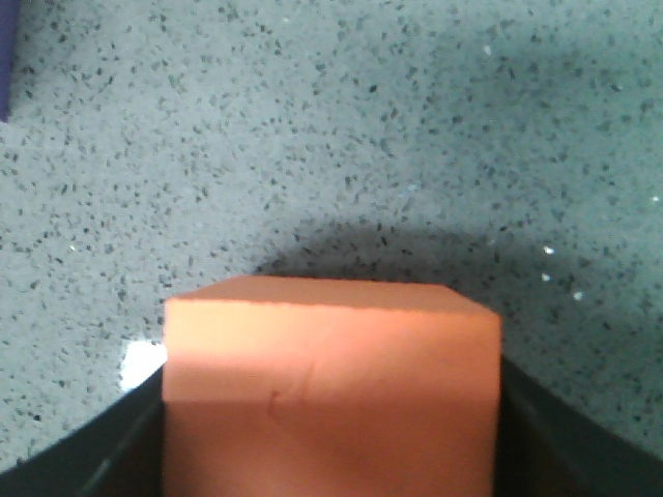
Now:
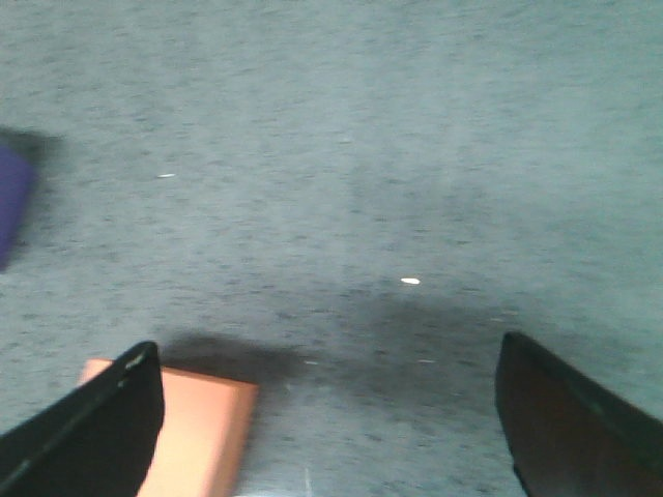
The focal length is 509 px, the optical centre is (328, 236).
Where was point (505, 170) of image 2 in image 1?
out of view
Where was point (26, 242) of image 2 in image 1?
[32, 67]
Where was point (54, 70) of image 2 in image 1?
out of view
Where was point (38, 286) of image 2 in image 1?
[69, 140]
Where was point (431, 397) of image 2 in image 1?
out of view
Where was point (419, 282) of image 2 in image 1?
out of view
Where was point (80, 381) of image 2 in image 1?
[163, 287]
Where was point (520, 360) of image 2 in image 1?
on the gripper
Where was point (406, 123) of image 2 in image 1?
out of view
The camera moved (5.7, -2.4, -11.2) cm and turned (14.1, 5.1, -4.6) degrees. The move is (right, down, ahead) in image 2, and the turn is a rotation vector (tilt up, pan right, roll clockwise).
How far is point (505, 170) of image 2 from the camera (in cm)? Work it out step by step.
Same point in image 1: out of view, so can't triangulate
Depth ≈ 28.8 cm
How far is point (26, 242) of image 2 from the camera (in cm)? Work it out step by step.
Same point in image 1: (32, 67)
Lens distortion: small
Without the rotation = (32, 67) rotated by (-14.1, -5.1, 4.6) degrees = (-3, 168)
Shift in y = 168 − 242 = -74 px
Pixels from centre = 168 − 236 = -68 px
Depth = (focal length × move down − pixels from centre × move ahead) / shift = (509 × (-2.4) − (-68) × (-11.2)) / (-74) = (-1221.6 − 761.6) / (-74) = -1983.2 / (-74) = 26.8 cm
